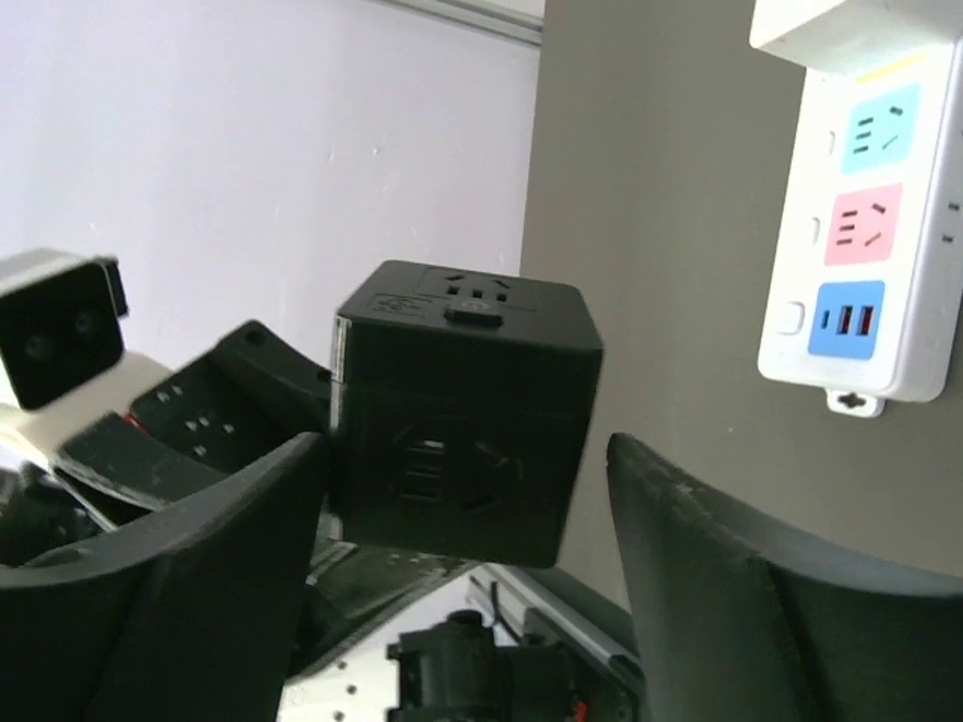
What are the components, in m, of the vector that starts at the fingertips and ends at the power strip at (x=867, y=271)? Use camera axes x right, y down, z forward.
(0.171, -0.061, 0.104)
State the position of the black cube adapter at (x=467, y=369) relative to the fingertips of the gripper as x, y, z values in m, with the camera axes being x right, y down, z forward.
(0.001, -0.019, -0.024)
